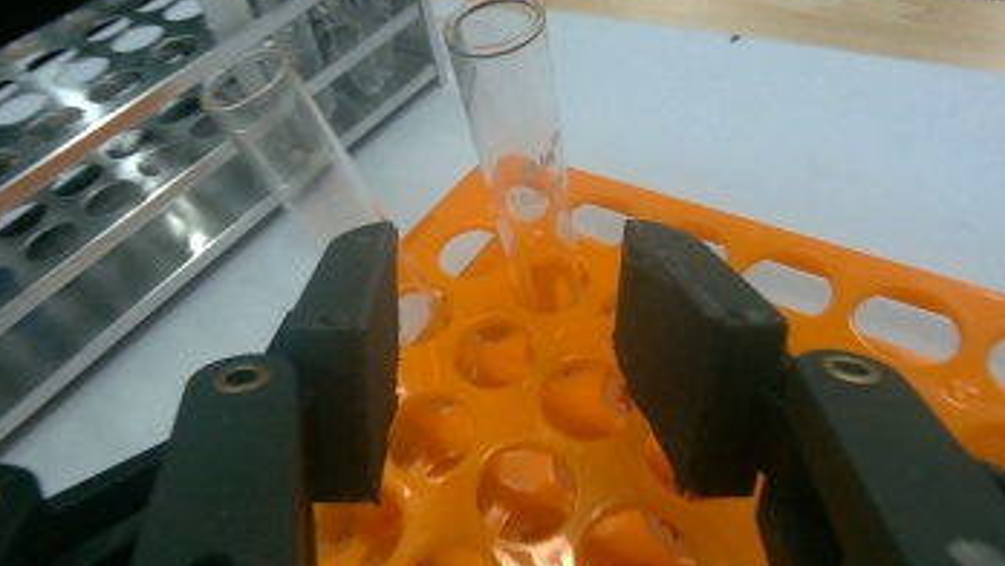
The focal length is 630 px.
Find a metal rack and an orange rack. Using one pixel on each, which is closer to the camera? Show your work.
Metal rack: pixel (93, 229), depth: about 20.3 cm
Orange rack: pixel (529, 527), depth: about 11.1 cm
Compare the depths: 11.1 < 20.3
Closer: orange rack
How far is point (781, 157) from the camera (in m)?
0.23
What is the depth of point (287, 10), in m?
0.23
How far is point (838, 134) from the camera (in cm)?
23.1
